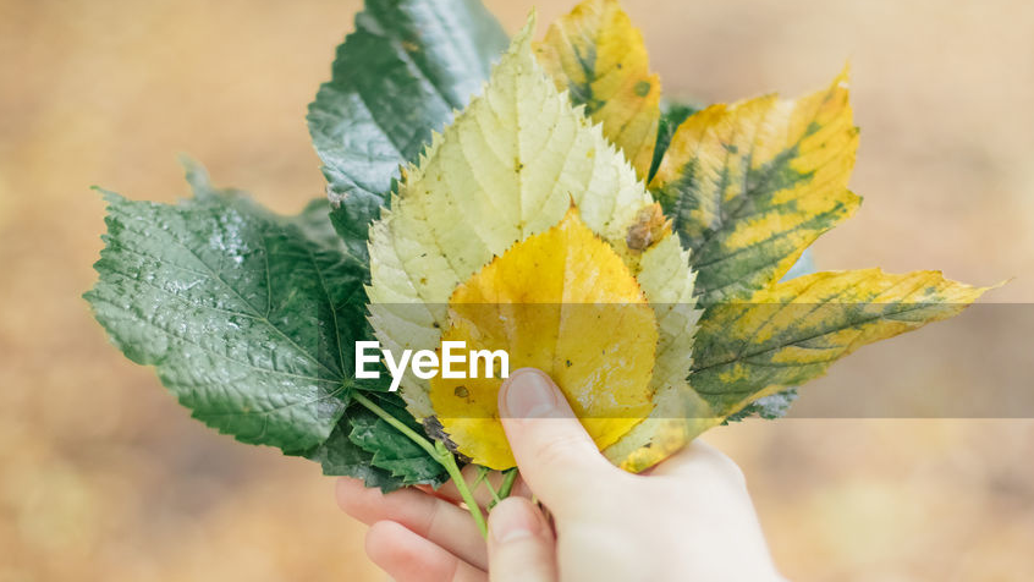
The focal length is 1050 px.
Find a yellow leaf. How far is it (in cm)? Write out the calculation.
Position in the image: (512, 207)
Edge pixels: (418, 163), (691, 333)
Apparent size = √((691 − 418)² + (333 − 163)²) = 322 px
Actual size ≈ 7.2 cm
Distance from the camera = focal length × actual size ÷ apparent size = 1050 × 7.2 ÷ 322 = 23.5 cm
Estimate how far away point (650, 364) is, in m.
0.238
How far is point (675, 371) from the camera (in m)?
0.243
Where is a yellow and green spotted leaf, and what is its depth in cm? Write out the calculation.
Position in the image: (810, 329)
Edge pixels: (689, 379), (983, 289)
Apparent size = √((983 − 689)² + (379 − 289)²) = 307 px
Actual size ≈ 7.1 cm
Distance from the camera = focal length × actual size ÷ apparent size = 1050 × 7.1 ÷ 307 = 24.3 cm
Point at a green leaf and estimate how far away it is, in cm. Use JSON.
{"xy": [400, 82], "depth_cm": 27.5}
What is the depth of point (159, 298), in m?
0.246
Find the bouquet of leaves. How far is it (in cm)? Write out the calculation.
Position in the image: (504, 247)
Edge pixels: (92, 291), (980, 291)
Apparent size = 980 − 92 = 888 px
Actual size ≈ 20.9 cm
Distance from the camera = focal length × actual size ÷ apparent size = 1050 × 20.9 ÷ 888 = 24.7 cm
